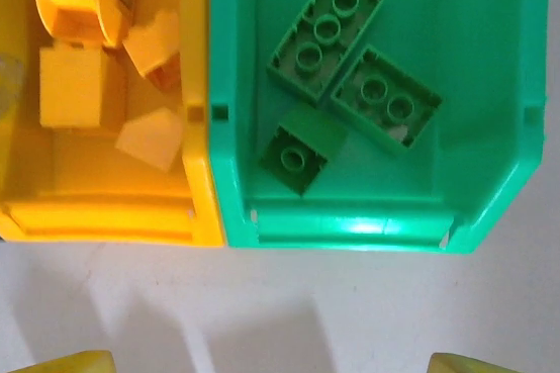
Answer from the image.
1. To set a cup at the far right of the pair in the image, next to which object should it go, the yellow brick near 82,78 or the green lego near 306,60?
the green lego
2. Would the centre of the photo get closer to the yellow brick near 82,78 if the yellow brick near 82,78 were nudged slightly leftward?
no
